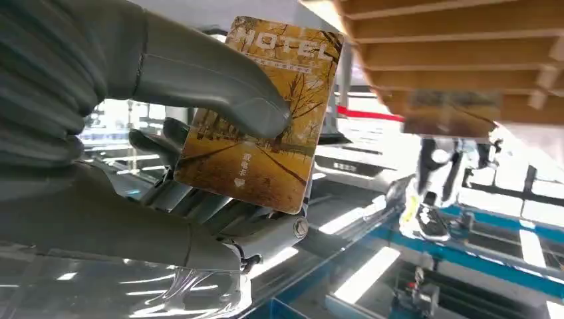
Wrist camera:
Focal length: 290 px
Seen from the camera, of pixel (503, 62) and pixel (442, 89) the further one is pixel (442, 89).
In camera coordinates, pixel (363, 26) has a depth of eighteen centimetres.
From the look of it, pixel (394, 55) is twenty centimetres from the camera.
The depth of pixel (420, 212) is two hundred six centimetres.
Pixel (480, 113) appears at a camera distance of nineteen centimetres.
The real-world distance between pixel (503, 62) and pixel (480, 113) is approximately three centimetres.
